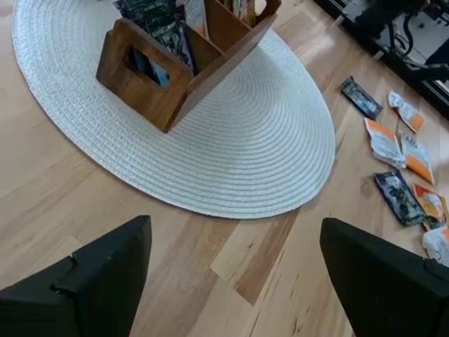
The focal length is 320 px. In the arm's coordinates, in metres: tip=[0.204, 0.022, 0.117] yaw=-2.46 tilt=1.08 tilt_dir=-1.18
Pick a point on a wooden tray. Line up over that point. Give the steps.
Wooden tray: at (163, 103)
Going straight down, the gripper lands at: (138, 317)
Offset right in the picture ≈ -0.012 m (measured parallel to the ground, though from here the point appears right of the landing spot)
Offset up in the picture ≈ 0.161 m
Picture right, in the arm's axes = (cos(yaw), sin(yaw)) = (cos(-2.46), sin(-2.46)) = (-0.777, -0.630)
Picture up, in the arm's axes = (-sin(yaw), cos(yaw)) = (0.630, -0.777)
Move = offset right * picture right + offset up * picture up = -0.012 * (-0.777, -0.630) + 0.161 * (0.630, -0.777) = (0.111, -0.118) m
Goal = tip + move = (0.204, 0.022) + (0.111, -0.118) = (0.315, -0.096) m
Distance to move = sqrt(0.111^2 + (-0.118)^2) = 0.162 m
Lined up to begin with (within 0.02 m)? 0.162 >= 0.02, so no
